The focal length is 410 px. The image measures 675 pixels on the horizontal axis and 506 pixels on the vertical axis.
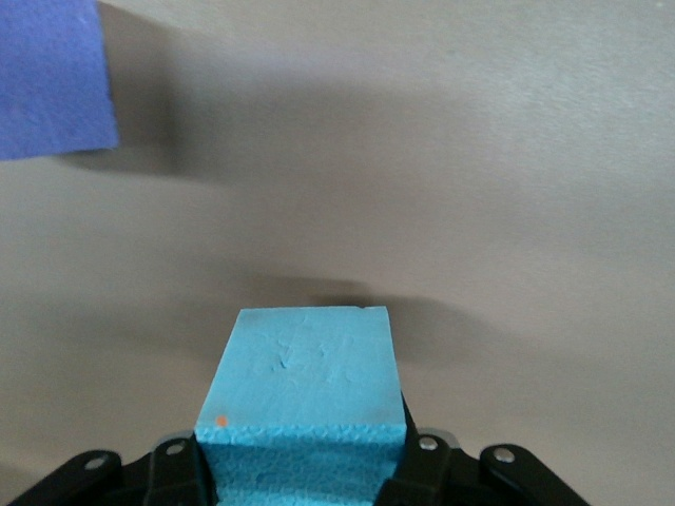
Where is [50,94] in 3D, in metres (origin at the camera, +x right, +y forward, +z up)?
(-0.113, 0.157, 0.062)

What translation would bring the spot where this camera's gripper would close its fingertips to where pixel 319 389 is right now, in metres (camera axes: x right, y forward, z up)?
(0.005, -0.043, 0.020)

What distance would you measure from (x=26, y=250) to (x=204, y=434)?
0.17 metres

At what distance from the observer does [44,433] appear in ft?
0.88

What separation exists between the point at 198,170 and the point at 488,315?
0.15 meters

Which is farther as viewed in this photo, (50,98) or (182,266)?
(182,266)

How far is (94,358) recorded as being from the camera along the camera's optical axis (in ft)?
0.78

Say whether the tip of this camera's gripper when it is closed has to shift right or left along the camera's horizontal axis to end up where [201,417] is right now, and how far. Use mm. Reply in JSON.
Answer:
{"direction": "left", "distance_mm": 28}

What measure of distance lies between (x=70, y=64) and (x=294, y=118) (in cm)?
9.3

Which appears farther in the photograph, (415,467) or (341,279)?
(341,279)

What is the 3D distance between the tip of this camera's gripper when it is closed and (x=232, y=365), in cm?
4.6

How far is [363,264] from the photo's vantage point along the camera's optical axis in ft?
0.62

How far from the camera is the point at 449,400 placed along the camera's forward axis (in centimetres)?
20.7

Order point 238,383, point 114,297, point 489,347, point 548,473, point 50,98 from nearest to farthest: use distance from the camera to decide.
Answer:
1. point 548,473
2. point 238,383
3. point 50,98
4. point 489,347
5. point 114,297

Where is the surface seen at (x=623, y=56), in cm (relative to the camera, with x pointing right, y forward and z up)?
(10.2, 14.5, 7.1)

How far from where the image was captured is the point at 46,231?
0.701ft

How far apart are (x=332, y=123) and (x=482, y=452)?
131mm

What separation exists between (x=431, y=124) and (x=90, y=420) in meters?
0.27

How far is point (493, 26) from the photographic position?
0.15m

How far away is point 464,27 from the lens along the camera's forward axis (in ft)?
0.49

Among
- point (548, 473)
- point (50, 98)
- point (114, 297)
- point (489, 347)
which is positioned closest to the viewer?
point (548, 473)

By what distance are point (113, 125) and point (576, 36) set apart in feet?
0.64

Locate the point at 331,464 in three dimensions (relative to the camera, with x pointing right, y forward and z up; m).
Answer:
(-0.002, 0.112, -0.058)

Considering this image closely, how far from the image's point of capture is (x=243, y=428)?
10.9 cm

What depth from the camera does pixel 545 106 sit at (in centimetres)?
15.5

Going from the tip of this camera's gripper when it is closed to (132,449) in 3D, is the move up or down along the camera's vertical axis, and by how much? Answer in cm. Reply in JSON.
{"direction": "down", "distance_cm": 6.6}

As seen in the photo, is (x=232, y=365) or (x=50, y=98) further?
(x=50, y=98)
